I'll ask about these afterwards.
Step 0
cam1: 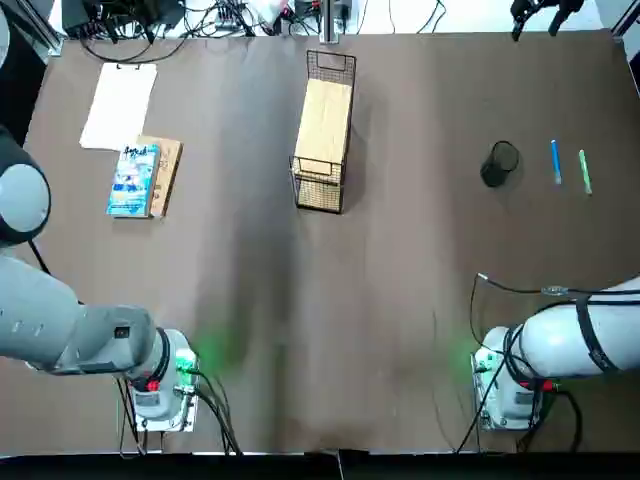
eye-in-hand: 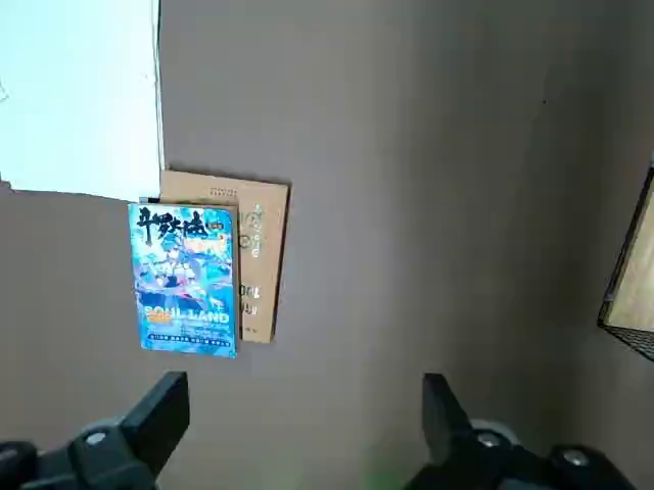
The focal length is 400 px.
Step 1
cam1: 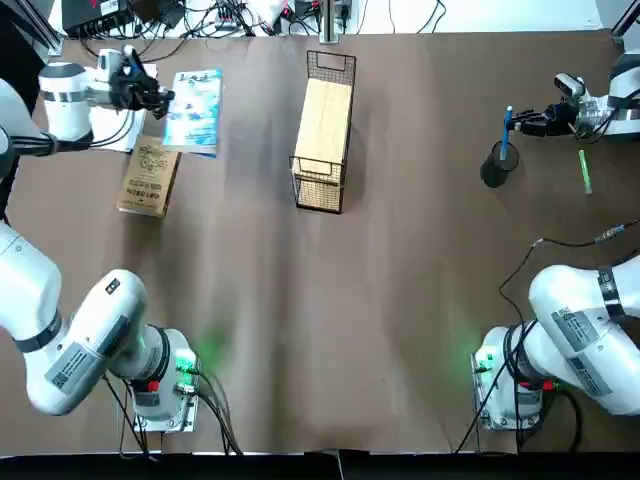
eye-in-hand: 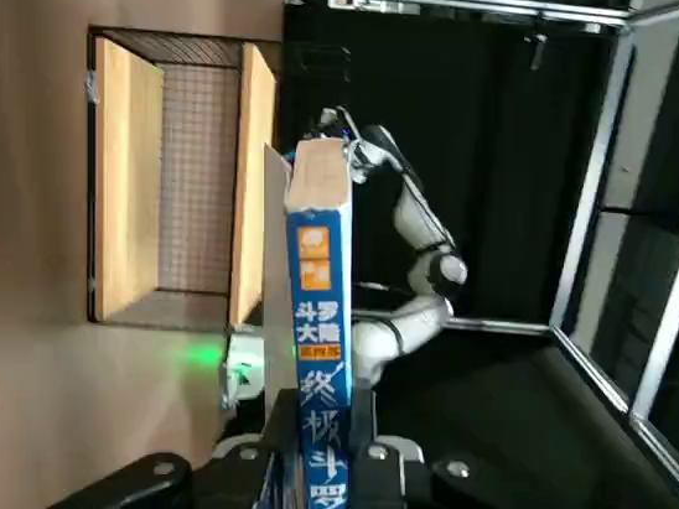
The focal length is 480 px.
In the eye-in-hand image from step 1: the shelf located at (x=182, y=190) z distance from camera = 66.3 cm.
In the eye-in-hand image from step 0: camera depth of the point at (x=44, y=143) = 53.8 cm.
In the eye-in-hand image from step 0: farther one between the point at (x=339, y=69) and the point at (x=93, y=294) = The point at (x=93, y=294).
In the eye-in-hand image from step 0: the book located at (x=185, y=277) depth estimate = 53.8 cm.
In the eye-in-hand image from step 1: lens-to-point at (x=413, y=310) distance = 129.7 cm.
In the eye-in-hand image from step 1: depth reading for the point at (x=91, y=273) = 50.6 cm.
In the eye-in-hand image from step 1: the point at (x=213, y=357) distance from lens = 106.1 cm.
